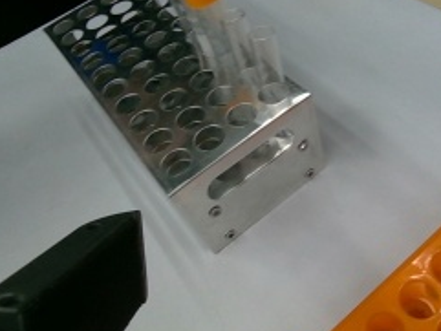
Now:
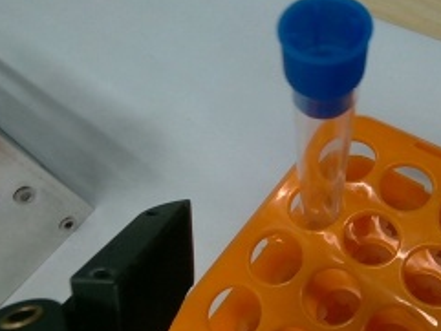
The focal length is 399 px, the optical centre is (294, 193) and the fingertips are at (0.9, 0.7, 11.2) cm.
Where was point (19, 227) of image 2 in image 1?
[291, 167]
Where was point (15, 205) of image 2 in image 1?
[297, 151]
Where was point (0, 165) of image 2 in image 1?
[304, 122]
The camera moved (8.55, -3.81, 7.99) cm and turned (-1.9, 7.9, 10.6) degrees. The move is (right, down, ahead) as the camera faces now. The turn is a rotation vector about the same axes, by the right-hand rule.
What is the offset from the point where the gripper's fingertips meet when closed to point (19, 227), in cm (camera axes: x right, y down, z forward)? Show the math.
In image 1: (291, 167)
Lens distortion: small
Corrected for the turn = (291, 167) rotated by (1.9, -7.9, -10.6) degrees = (230, 159)
Parallax in x = 230 - 19 = 211 px
Pixels from centre = 230 - 294 = -64 px
Depth = (focal length × move right - pixels from centre × move ahead) / parallax = (399 × 8.55 - (-64) × 7.99) / 211 = (3411.45 - (-511.36)) / 211 = 3922.81 / 211 = 18.6 cm
Right of the camera ≈ -13.0 cm
Down from the camera ≈ 1.6 cm
Offset = (right, down, depth) - fingertips = (-13.0, 1.6, 18.6) - (0.9, 0.7, 11.2) = (-13.9, 0.9, 7.4) cm
Between the fingers? no
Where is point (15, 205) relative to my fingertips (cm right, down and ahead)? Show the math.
In image 1: (297, 151)
Lens distortion: small
Corrected for the turn = (297, 151) rotated by (1.9, -7.9, -10.6) degrees = (233, 142)
Parallax in x = 233 - 15 = 218 px
Pixels from centre = 233 - 294 = -61 px
Depth = (focal length × move right - pixels from centre × move ahead) / parallax = (399 × 8.55 - (-61) × 7.99) / 218 = (3411.45 - (-487.39)) / 218 = 3898.84 / 218 = 17.9 cm
Right of the camera = (x - centre x) × depth / focal length = (15 - 294) × 17.9 / 399 = -12.5 cm
Down from the camera = (y - centre y) × depth / focal length = (205 - 193) × 17.9 / 399 = 0.5 cm
Offset = (right, down, depth) - fingertips = (-12.5, 0.5, 17.9) - (0.9, 0.7, 11.2) = (-13.4, -0.2, 6.7) cm
Between the fingers? no
